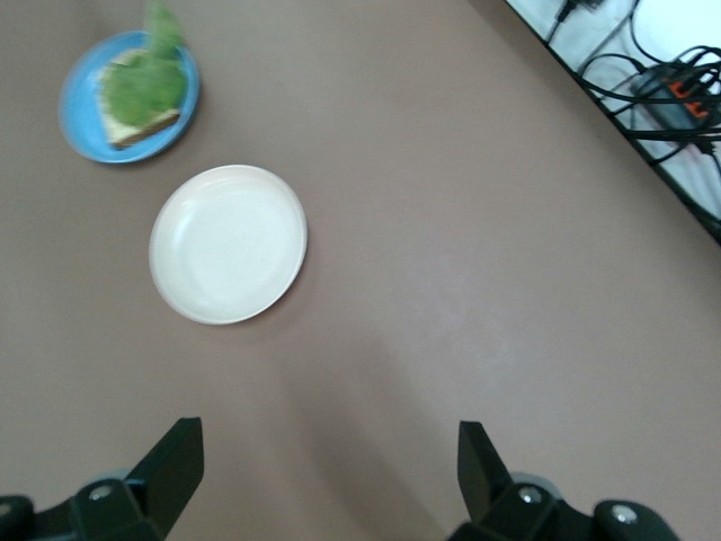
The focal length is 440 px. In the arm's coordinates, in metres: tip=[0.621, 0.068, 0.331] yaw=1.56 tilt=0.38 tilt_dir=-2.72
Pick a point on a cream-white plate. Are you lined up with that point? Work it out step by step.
Cream-white plate: pixel (229, 239)
Going straight down, the gripper lands at: (401, 392)
Gap right in the image ~ -0.209 m
Gap up in the image ~ 0.187 m
Image right, in the arm's axes = (cos(yaw), sin(yaw)) = (cos(1.56), sin(1.56)) = (0.011, 1.000)
Image up, in the arm's axes = (-sin(yaw), cos(yaw)) = (-1.000, 0.011)
Move = gap right * image right + gap up * image up = -0.209 * (0.011, 1.000) + 0.187 * (-1.000, 0.011) = (-0.189, -0.207) m
Target = tip + move = (0.621, 0.068) + (-0.189, -0.207) = (0.432, -0.139) m
Length of the move = sqrt((-0.189)**2 + (-0.207)**2) = 0.280 m
Lined up (within 0.02 m)? 0.280 >= 0.02, so no
